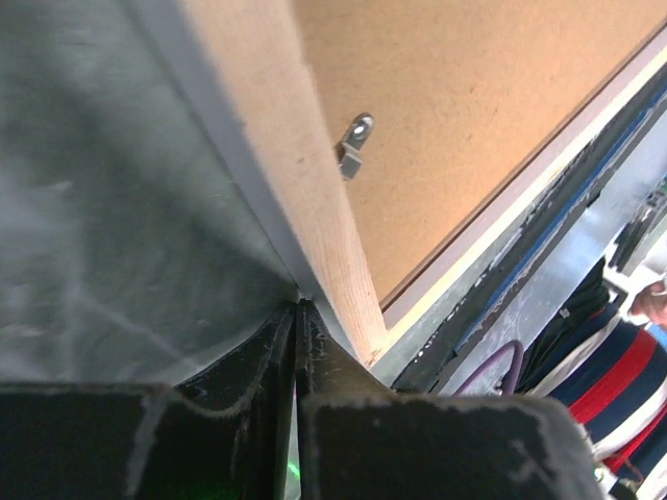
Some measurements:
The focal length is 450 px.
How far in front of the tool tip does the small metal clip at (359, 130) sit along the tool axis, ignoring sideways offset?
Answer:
Along the tool axis, the small metal clip at (359, 130) sits beyond the tool tip by 20 mm.
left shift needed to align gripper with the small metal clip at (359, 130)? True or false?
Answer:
false
